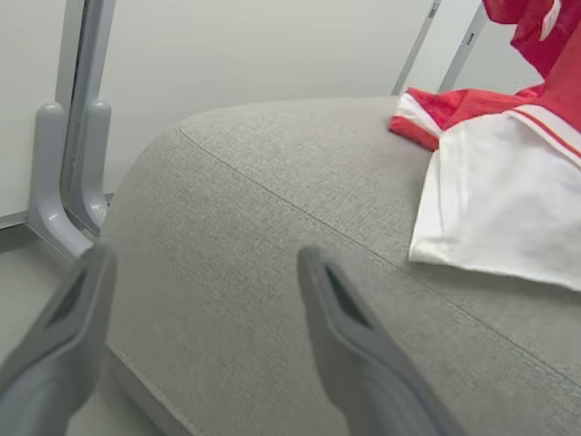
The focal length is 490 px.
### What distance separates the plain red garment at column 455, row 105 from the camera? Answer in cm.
47.4 cm.

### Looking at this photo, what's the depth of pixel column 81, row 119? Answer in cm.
65.7 cm.

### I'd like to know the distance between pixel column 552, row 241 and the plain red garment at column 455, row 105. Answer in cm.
18.8 cm.

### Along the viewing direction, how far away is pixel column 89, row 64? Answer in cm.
62.1 cm.

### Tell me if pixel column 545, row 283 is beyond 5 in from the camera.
Yes.

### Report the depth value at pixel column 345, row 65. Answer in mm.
1195 mm.

